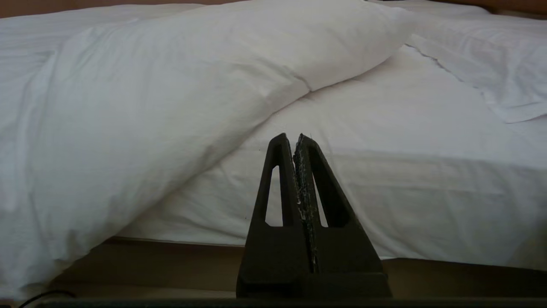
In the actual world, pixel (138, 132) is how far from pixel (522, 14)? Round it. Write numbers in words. one hundred thirty-seven centimetres
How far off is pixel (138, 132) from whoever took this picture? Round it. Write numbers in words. forty-two centimetres
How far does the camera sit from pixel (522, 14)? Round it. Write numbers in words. one hundred three centimetres
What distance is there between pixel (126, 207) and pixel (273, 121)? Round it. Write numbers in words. twenty-eight centimetres
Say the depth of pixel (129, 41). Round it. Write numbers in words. fifty-one centimetres
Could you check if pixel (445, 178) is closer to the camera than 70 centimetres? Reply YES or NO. YES
